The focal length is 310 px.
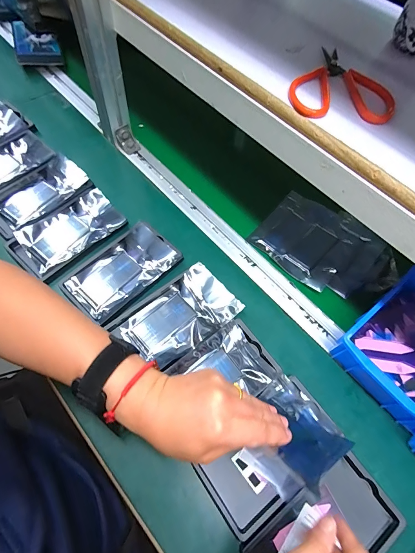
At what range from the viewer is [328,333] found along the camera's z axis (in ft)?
1.447

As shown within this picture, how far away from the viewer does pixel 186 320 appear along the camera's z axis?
0.422 m

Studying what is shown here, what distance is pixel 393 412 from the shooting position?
382 mm

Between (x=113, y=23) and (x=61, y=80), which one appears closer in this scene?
(x=113, y=23)

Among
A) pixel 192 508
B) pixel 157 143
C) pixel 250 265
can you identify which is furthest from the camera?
pixel 157 143

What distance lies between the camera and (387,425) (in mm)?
384

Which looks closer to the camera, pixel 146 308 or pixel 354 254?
pixel 146 308

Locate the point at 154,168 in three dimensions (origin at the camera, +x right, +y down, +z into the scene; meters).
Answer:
(-0.096, -0.197, 0.561)

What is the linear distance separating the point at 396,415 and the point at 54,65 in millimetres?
867

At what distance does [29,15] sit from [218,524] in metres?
0.999

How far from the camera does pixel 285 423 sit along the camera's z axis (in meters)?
0.299

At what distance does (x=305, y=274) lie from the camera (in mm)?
469

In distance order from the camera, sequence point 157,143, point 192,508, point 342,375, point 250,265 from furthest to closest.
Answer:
1. point 157,143
2. point 250,265
3. point 342,375
4. point 192,508

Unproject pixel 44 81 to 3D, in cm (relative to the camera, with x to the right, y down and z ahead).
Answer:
(-34.1, -40.9, 64.8)

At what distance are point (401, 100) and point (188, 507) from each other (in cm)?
55.2

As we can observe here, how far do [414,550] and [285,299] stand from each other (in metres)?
0.308

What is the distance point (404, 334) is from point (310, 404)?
0.562ft

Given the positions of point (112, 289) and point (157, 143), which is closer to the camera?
point (112, 289)

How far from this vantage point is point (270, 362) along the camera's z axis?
397mm

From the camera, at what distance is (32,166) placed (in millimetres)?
521

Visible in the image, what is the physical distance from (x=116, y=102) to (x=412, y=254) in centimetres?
48.8

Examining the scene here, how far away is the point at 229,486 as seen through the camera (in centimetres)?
34.7

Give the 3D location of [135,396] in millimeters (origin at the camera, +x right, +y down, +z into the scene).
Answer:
(-63, 105, 271)
